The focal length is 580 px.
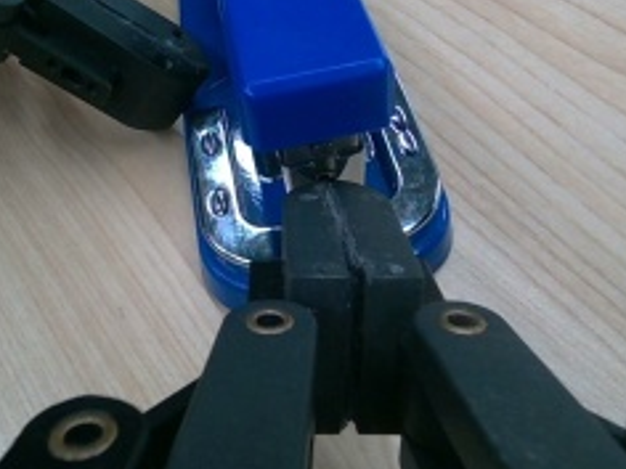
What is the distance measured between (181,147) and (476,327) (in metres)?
0.107

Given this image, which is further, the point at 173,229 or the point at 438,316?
the point at 173,229

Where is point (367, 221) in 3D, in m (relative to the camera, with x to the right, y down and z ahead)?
(0.008, -0.002, 0.089)

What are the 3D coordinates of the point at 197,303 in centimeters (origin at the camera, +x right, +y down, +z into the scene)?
(-2.7, 1.6, 13.3)

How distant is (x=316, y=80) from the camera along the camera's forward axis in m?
0.089

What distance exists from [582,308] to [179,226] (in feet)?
0.310

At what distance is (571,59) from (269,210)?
108mm

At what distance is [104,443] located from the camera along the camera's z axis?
55 mm

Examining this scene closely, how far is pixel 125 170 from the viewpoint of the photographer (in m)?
0.153

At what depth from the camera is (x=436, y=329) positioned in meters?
0.071

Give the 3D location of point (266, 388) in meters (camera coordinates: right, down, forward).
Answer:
(-0.005, 0.016, 0.060)

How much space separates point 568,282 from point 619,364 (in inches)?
0.76

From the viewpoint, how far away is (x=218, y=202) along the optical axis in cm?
12.0

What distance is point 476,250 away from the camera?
0.446 feet

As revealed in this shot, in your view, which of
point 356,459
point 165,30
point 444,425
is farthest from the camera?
point 165,30

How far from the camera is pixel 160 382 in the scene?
0.407 ft

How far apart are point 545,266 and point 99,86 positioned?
11.1 centimetres

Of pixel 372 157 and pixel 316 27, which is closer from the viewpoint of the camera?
pixel 316 27

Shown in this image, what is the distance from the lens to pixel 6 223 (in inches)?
5.76

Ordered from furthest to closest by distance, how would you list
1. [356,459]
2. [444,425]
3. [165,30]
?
[165,30], [356,459], [444,425]

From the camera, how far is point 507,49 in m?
0.167
